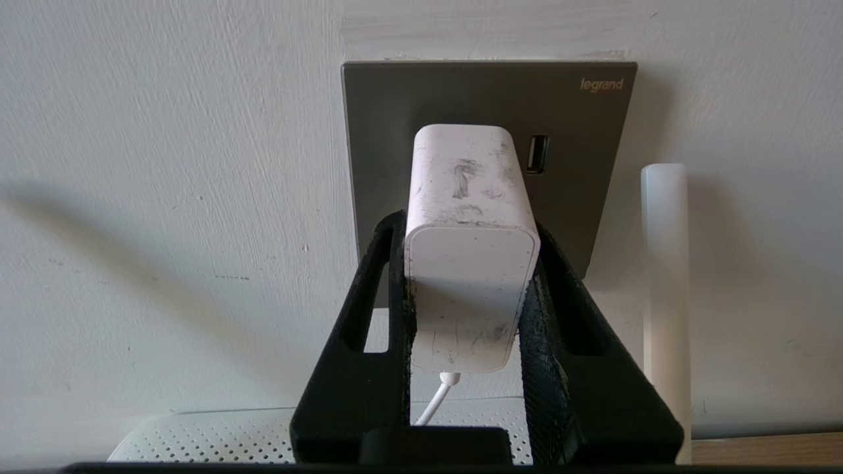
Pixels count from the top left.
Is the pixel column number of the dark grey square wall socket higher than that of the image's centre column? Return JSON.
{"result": "yes"}
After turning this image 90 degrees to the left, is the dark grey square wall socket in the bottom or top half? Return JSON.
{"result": "top"}
